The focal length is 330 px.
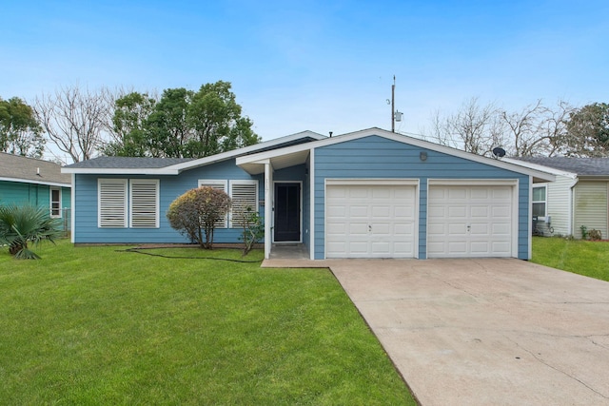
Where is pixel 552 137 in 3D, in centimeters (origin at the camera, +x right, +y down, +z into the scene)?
(1761, -466, 2378)

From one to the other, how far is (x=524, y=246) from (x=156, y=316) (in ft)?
27.6

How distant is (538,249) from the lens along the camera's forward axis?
1051cm

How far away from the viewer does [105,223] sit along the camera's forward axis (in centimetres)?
1057

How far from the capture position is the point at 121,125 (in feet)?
74.7

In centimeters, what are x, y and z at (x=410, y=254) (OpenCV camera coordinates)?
(261, 127, 824)

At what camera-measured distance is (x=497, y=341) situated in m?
3.39

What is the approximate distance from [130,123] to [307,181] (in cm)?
1852

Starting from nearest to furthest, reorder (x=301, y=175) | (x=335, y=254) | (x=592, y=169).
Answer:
(x=335, y=254) < (x=301, y=175) < (x=592, y=169)

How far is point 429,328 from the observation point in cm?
376

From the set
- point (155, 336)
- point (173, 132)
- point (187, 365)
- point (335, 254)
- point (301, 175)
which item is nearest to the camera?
point (187, 365)

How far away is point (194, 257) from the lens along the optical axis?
845 centimetres

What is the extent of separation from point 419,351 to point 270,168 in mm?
6409

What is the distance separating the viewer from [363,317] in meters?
4.08

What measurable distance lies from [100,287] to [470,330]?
5476 millimetres

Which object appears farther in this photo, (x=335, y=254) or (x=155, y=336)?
(x=335, y=254)

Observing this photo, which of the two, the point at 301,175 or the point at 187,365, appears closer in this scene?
the point at 187,365

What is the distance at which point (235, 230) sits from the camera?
424 inches

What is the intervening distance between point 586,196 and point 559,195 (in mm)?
829

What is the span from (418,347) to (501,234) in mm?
6494

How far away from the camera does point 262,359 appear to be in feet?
9.86

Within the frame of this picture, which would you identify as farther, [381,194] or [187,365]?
[381,194]

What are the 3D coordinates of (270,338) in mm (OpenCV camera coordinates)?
(-352, 1409, 3490)
